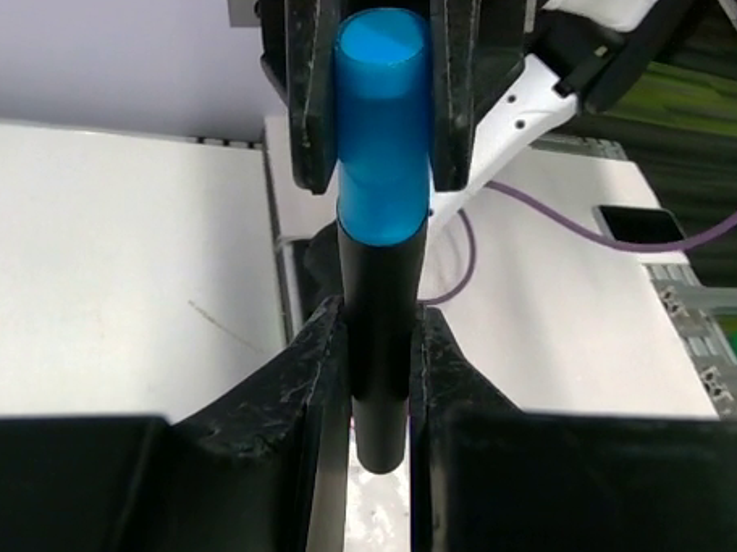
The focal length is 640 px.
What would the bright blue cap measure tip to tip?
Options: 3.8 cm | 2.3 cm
3.8 cm
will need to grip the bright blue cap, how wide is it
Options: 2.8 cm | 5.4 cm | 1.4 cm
1.4 cm
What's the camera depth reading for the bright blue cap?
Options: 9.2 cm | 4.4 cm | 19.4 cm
9.2 cm
